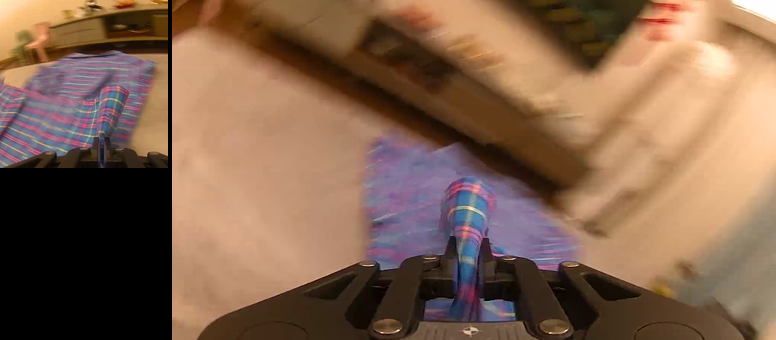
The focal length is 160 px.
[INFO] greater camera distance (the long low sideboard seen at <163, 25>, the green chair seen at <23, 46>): The green chair
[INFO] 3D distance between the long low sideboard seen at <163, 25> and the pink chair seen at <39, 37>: 5.3 ft
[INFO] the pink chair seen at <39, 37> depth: 6.8 ft
